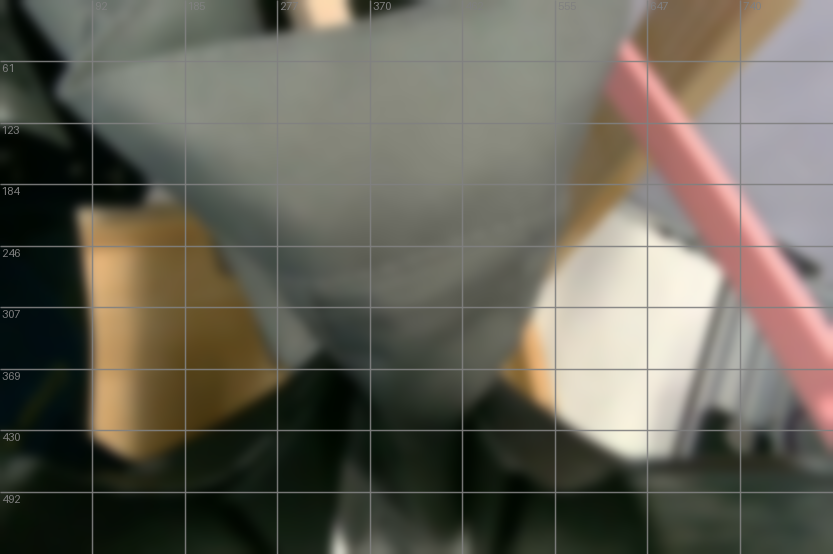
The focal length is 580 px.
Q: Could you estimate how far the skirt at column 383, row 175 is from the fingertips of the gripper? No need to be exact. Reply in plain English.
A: Straight-line range from the fingertips to the skirt at column 383, row 175: 3 inches.
